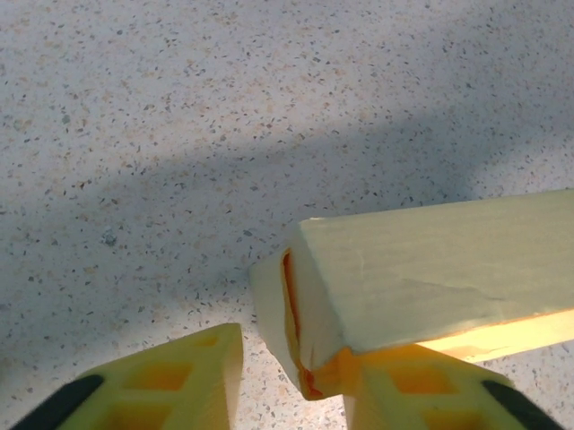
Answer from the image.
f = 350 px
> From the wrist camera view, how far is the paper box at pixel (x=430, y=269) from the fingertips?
4.2 cm
